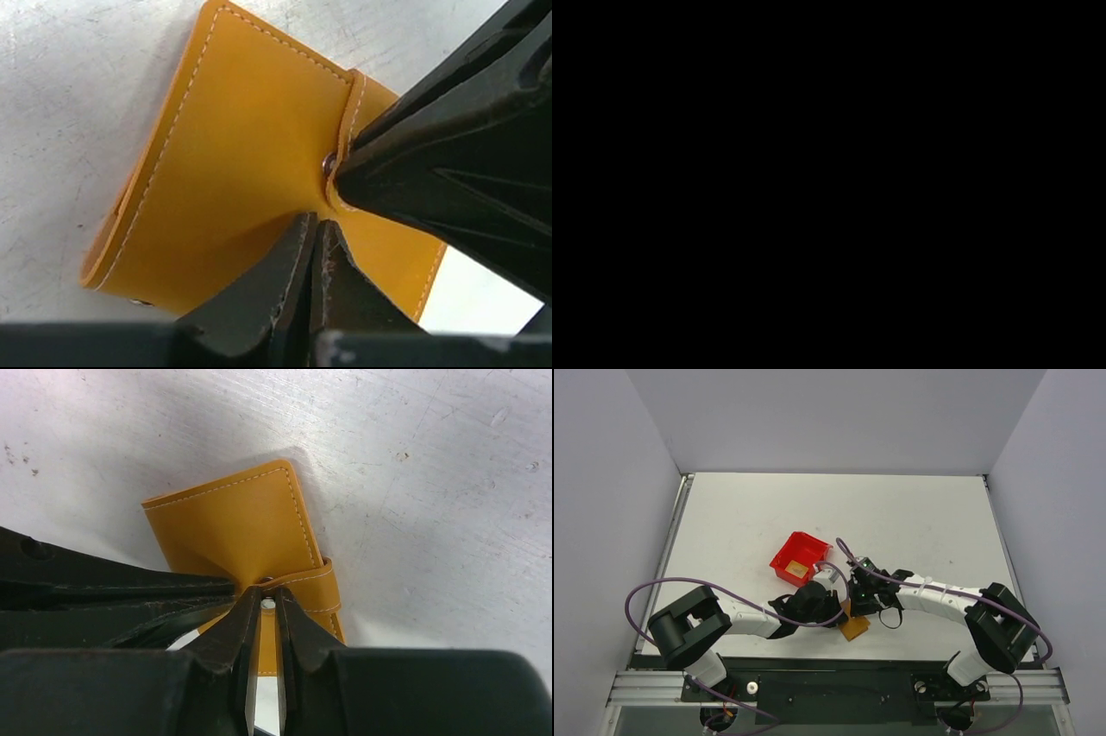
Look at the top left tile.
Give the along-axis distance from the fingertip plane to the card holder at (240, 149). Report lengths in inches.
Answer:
0.4 in
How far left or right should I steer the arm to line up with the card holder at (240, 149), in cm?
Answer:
left: 1.9 cm
